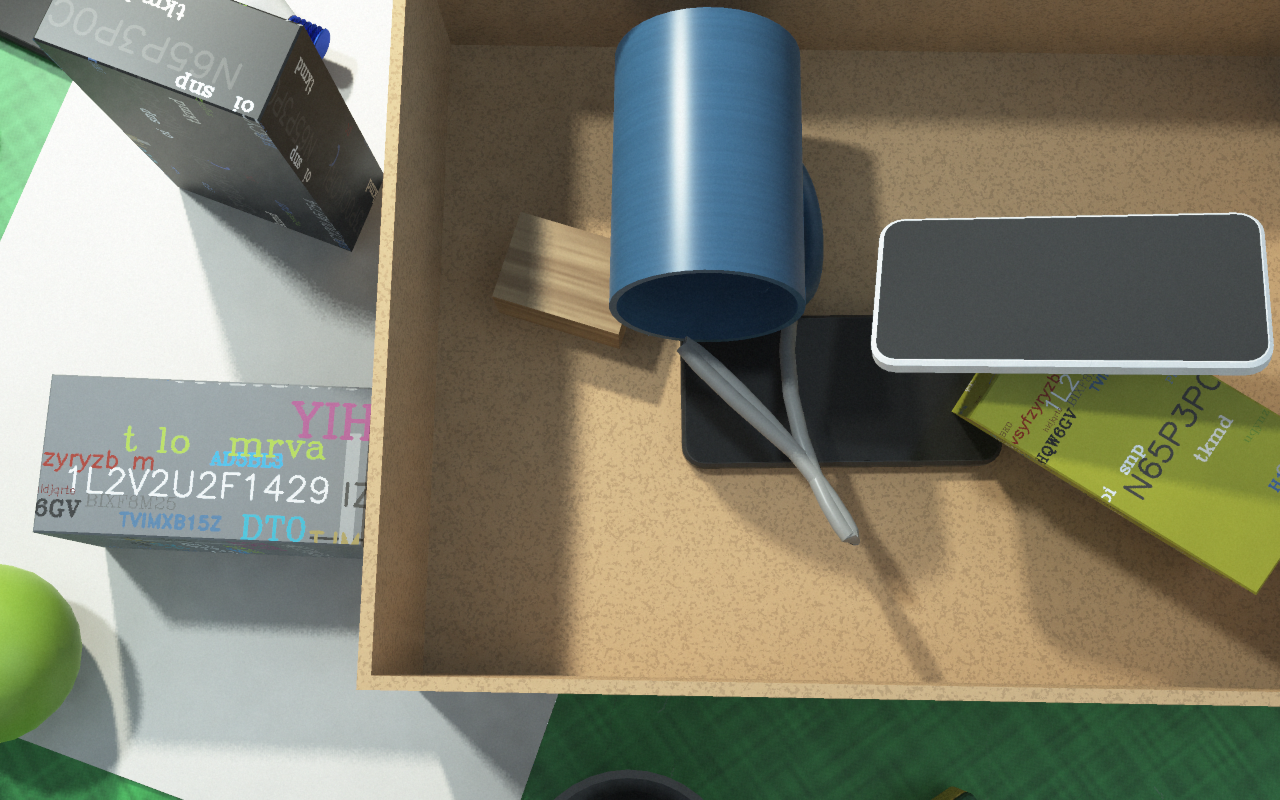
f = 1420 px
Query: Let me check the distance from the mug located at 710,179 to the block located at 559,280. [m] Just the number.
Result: 0.10
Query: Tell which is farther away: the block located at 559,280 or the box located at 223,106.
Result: block
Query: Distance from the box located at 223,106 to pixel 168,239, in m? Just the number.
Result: 0.18
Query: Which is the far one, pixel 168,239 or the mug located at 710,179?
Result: pixel 168,239
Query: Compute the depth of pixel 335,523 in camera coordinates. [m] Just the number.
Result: 0.55
